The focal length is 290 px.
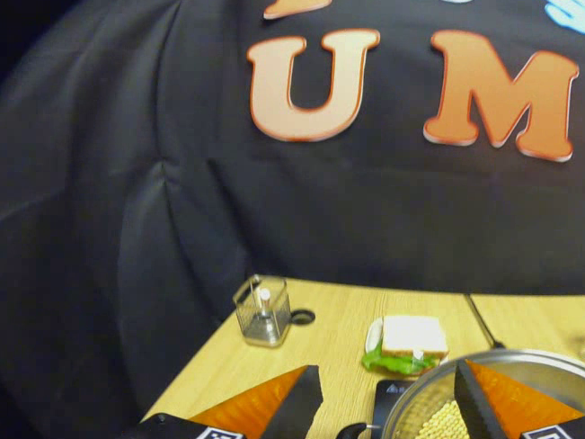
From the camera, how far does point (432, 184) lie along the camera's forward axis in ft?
1.963

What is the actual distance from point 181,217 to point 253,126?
39.8 centimetres

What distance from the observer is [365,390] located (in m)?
0.436

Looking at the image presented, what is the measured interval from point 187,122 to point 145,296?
0.613m

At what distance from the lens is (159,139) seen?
0.842m

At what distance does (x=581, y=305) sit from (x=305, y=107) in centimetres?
101.6

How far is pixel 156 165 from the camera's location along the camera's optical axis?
0.868 metres

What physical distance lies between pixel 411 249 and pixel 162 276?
799 millimetres

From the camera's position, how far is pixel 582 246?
46.6 cm

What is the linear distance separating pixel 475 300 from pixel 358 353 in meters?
0.395

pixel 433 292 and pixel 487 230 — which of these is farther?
pixel 433 292

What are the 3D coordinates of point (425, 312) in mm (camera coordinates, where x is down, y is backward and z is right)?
(275, -645, 332)

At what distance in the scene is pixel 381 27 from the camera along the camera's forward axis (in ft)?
1.658

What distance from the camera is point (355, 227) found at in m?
0.731

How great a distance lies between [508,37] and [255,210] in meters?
0.837

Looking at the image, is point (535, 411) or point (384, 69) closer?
point (535, 411)

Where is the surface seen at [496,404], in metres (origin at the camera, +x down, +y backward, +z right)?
(0.084, -0.069, 0.073)

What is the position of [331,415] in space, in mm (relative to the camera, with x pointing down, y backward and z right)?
(383, -392, 38)

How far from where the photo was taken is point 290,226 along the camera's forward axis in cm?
81.3

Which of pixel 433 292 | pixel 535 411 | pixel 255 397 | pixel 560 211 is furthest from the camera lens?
pixel 433 292

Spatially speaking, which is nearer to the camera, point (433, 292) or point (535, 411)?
point (535, 411)

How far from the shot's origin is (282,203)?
78.9 centimetres

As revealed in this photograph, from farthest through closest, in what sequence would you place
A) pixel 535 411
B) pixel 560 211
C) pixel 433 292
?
pixel 433 292 > pixel 560 211 > pixel 535 411
